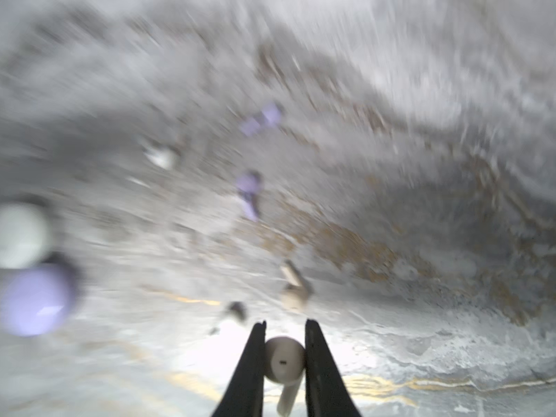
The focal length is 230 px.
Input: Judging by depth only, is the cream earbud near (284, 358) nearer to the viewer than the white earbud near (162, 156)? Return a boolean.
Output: True
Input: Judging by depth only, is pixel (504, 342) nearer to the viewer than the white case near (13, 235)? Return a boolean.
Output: True
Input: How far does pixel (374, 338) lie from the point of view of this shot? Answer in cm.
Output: 16.2 centimetres
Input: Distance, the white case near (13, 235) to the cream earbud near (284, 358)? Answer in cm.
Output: 23.4 centimetres
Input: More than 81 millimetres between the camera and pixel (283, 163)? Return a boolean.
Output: True
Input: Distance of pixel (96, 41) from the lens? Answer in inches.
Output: 8.6 inches
